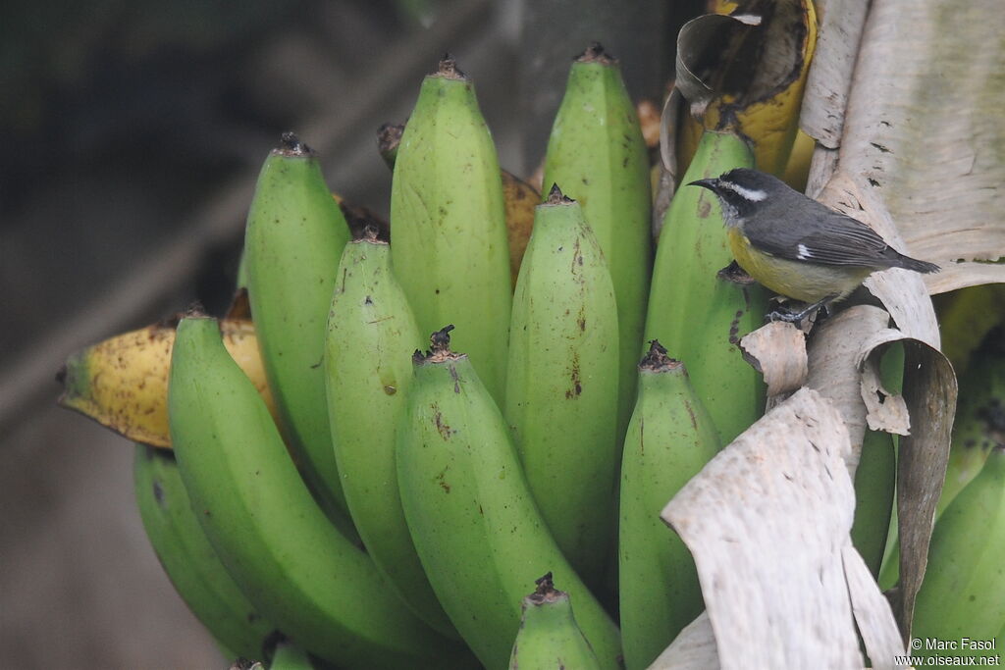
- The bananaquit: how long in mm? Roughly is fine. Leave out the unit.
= 107
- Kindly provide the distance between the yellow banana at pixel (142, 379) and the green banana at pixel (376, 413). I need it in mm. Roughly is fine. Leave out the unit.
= 147
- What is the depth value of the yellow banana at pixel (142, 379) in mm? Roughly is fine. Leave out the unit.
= 672
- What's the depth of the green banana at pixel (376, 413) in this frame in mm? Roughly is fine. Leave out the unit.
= 580
